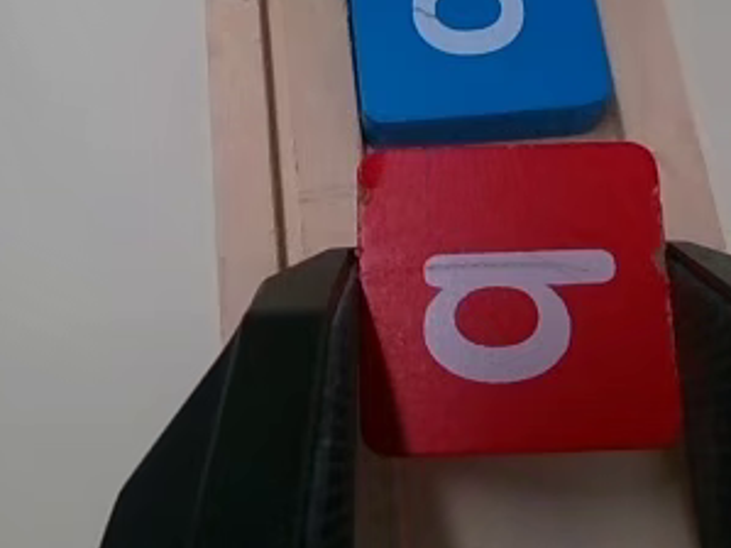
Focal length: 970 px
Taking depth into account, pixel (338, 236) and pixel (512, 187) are 2.3 centimeters apart.
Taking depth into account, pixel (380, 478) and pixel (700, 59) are 6.6 centimeters apart.
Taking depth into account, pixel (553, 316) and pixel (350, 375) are 2.0 centimeters apart.
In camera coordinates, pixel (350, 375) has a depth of 8.8 centimeters.
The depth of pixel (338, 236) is 10.9 centimeters.
